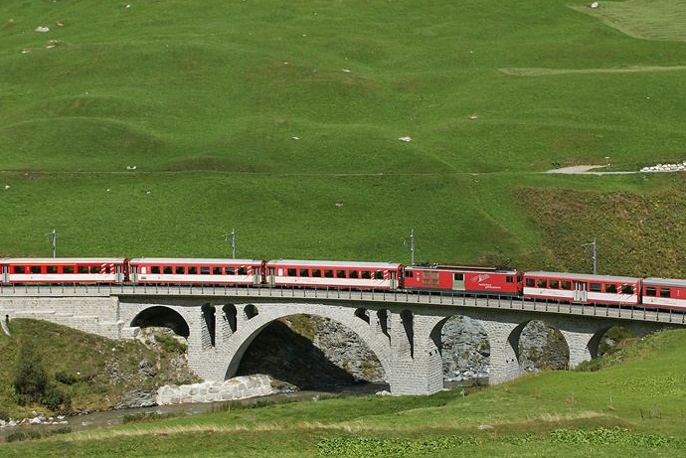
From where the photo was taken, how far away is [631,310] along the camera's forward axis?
73.0 m

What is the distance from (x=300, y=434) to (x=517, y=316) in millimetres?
29695

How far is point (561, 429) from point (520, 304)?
95.8 feet

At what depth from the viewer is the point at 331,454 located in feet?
148

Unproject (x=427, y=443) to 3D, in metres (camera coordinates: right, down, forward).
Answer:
(4.12, 10.56, 46.37)

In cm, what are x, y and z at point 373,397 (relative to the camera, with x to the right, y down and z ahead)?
(228, 1268, 7109)

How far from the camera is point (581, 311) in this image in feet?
238

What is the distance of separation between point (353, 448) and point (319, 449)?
1806mm

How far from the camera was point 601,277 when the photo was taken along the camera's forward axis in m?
76.7

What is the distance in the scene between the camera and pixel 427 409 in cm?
5939

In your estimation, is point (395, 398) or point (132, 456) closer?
point (132, 456)

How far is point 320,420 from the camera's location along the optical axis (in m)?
60.3

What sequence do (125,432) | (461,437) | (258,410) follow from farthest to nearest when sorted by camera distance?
1. (258,410)
2. (125,432)
3. (461,437)

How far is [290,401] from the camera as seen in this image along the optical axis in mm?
76608

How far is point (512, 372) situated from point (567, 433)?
107 feet

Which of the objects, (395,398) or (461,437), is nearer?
(461,437)

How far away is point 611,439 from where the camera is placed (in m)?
43.7

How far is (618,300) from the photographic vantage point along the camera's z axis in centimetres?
7513

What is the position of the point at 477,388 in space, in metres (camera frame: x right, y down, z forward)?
(10.51, 12.51, 73.62)

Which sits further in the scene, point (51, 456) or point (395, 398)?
point (395, 398)

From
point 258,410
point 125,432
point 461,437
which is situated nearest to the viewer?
point 461,437

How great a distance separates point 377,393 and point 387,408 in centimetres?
1400

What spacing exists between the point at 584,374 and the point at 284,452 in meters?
27.6
